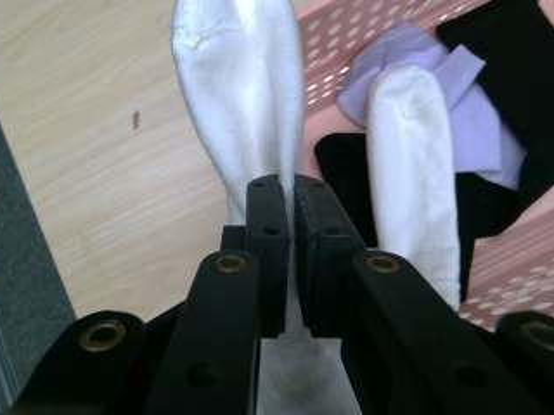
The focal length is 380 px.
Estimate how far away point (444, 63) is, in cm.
26.3
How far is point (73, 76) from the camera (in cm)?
32.0
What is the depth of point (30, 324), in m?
0.967
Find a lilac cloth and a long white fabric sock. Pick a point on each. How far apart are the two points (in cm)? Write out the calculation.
Lilac cloth: pixel (487, 149), depth ~ 25.6 cm
Long white fabric sock: pixel (409, 128), depth ~ 24.9 cm
Offset across the image ~ 5.8 cm
Depth offset = 25.6 - 24.9 = 0.7 cm
Distance = sqrt(offset across the image**2 + depth offset**2) = sqrt(5.8**2 + 0.7**2) = 5.8 cm
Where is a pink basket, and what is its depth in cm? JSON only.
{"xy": [549, 268], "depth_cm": 23.5}
